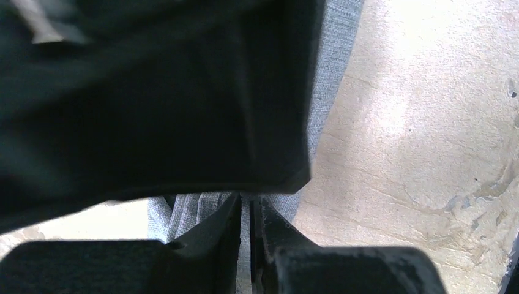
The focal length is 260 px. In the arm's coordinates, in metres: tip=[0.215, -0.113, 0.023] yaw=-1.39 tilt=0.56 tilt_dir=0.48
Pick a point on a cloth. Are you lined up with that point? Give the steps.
Cloth: at (172, 222)
Spot straight below the gripper: (255, 183)
Error right in the image ≈ -0.048 m
Error up in the image ≈ -0.023 m
Image right, in the arm's axes = (cos(yaw), sin(yaw)) = (cos(-1.39), sin(-1.39)) = (0.180, -0.984)
Image up, in the arm's axes = (-sin(yaw), cos(yaw)) = (0.984, 0.180)
Move = error right * image right + error up * image up = -0.048 * (0.180, -0.984) + (-0.023) * (0.984, 0.180) = (-0.031, 0.043) m
New position = tip + move = (0.215, -0.113) + (-0.031, 0.043) = (0.184, -0.070) m
Distance to move = sqrt((-0.031)^2 + 0.043^2) = 0.053 m
Lined up (within 0.02 m)? 0.053 >= 0.02, so no
